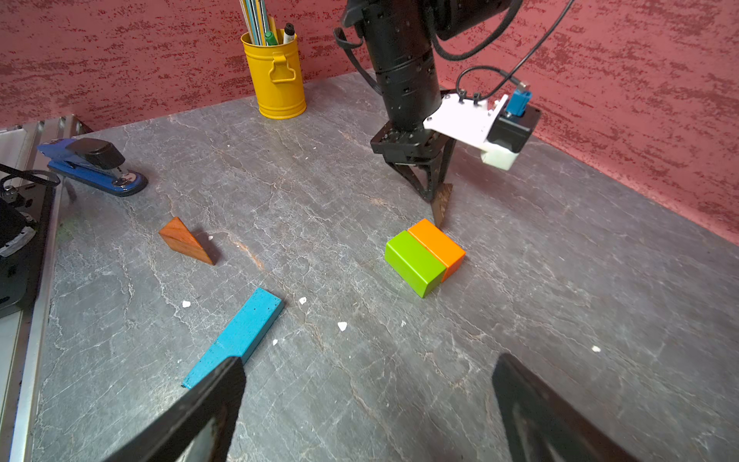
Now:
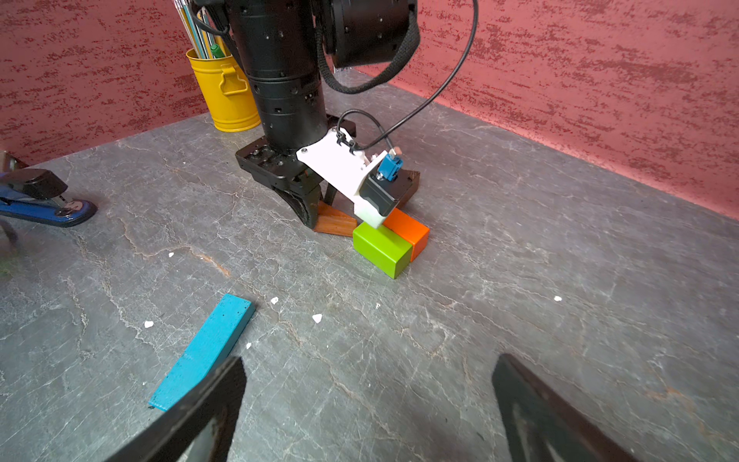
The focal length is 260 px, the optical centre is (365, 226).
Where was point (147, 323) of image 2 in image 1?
[184, 303]
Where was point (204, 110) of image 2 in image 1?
[250, 92]
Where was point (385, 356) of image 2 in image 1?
[406, 378]
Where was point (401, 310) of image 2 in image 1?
[426, 332]
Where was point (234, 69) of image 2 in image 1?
[285, 58]
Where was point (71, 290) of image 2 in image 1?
[121, 258]
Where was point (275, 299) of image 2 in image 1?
[303, 299]
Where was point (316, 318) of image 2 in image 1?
[342, 325]
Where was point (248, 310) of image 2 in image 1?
[277, 307]
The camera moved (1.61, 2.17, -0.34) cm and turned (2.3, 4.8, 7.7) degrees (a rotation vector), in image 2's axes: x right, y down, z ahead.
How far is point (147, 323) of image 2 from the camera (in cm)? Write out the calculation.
Same point in image 1: (184, 303)
Lens distortion: small
Corrected for the turn = (184, 303) rotated by (-2.3, -4.8, -7.7) degrees = (160, 347)
Shift in y = 347 - 323 = 24 px
Pixels from centre = 347 - 226 = 121 px
Depth = (focal length * move down - pixels from centre * move ahead) / shift = (260 * 2.17 - 121 * (-0.34)) / 24 = (564.2 - (-41.14)) / 24 = 605.34 / 24 = 25.2 cm
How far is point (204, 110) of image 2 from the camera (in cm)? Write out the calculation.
Same point in image 1: (250, 92)
Lens distortion: small, but non-square pixels can throw off triangulation
Estimated depth: about 61.7 cm
